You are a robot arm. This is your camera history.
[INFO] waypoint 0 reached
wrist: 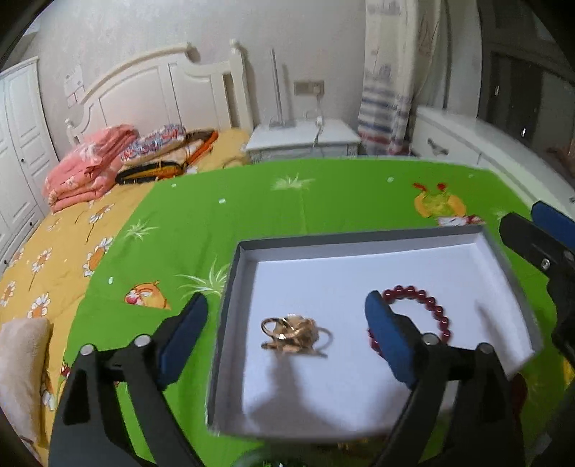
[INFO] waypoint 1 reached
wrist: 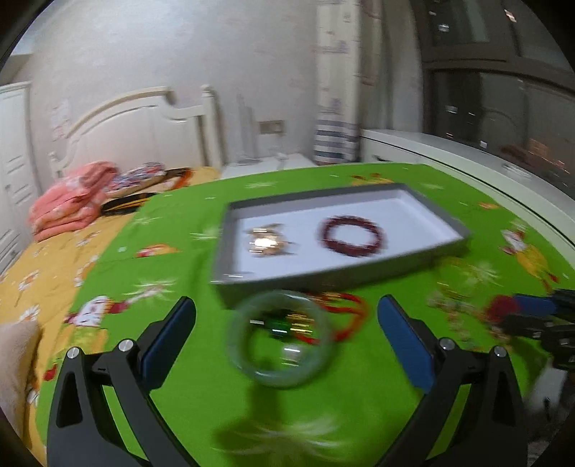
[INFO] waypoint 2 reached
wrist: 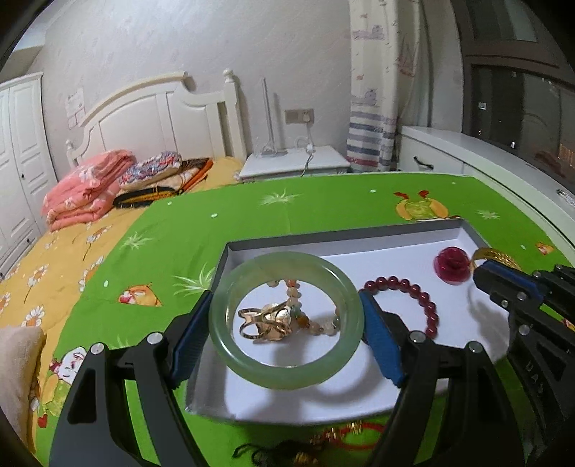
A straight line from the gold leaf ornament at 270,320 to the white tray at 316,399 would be 67 millimeters long.
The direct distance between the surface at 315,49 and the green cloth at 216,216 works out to 1239 millimeters.
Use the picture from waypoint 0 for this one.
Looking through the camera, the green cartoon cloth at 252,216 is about 292 millimeters away.
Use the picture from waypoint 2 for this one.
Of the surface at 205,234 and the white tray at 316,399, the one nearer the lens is the white tray at 316,399.
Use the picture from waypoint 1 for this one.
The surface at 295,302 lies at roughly 166 millimeters from the camera.
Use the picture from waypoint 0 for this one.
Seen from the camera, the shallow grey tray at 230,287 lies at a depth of 179 millimeters.
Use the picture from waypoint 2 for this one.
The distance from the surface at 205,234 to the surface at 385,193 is 302 millimeters.
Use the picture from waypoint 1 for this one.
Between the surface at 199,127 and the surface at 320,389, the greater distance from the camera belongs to the surface at 199,127.
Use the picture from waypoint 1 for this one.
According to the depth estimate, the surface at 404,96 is 870 millimeters from the camera.
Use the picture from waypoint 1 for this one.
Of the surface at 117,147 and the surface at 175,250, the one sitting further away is the surface at 117,147.
